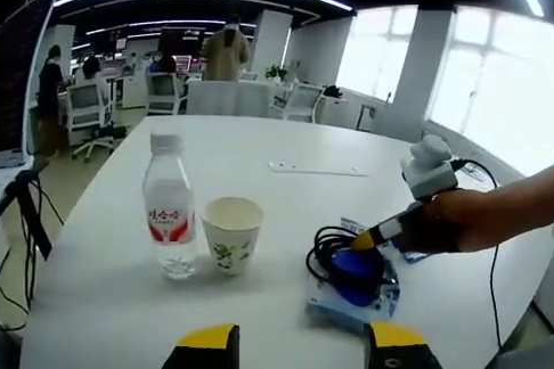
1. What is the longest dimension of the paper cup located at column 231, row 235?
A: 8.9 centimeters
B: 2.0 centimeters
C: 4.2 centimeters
A: 8.9 centimeters
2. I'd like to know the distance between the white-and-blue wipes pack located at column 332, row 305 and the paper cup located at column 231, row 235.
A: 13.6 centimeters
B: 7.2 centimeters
A: 13.6 centimeters
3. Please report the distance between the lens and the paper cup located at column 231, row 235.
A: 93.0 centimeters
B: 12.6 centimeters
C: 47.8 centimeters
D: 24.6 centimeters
D: 24.6 centimeters
